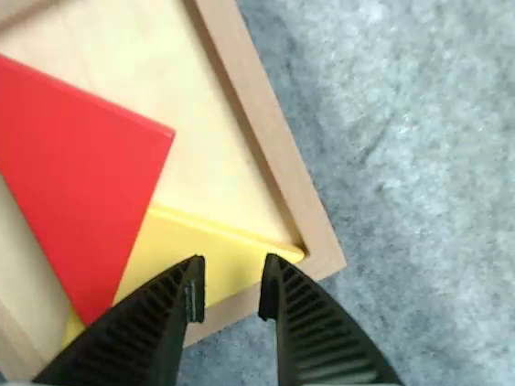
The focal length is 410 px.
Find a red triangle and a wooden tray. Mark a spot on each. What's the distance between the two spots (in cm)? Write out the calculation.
Red triangle: pixel (79, 158), depth: about 11.6 cm
Wooden tray: pixel (155, 41), depth: about 12.2 cm
Difference across the image: about 4.1 cm
Depth difference = 12.2 - 11.6 = 0.6 cm
Straight-line distance = sqrt(difference across the image^2 + depth difference^2) = sqrt(4.1^2 + 0.6^2) = 4.1 cm
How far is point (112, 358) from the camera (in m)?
0.08
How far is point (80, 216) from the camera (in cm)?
12.2
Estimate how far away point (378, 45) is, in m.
0.13
